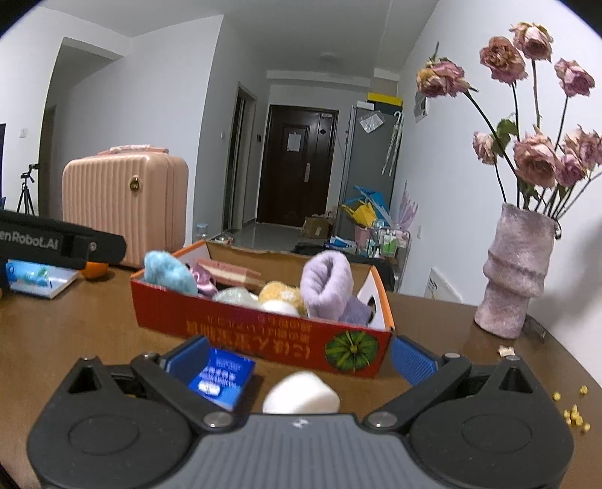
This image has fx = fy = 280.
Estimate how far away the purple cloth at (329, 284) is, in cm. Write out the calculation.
Real span: about 6.4 cm
Opposite edges: (300, 281), (352, 288)
Span in pixels = sqrt((352 - 300)^2 + (288 - 281)^2) = 52 px
Distance = focal length * real span / span in pixels = 280 * 6.4 / 52 = 34.5 cm
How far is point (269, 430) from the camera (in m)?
0.053
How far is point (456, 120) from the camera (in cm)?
116.0
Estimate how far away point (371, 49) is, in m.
2.567
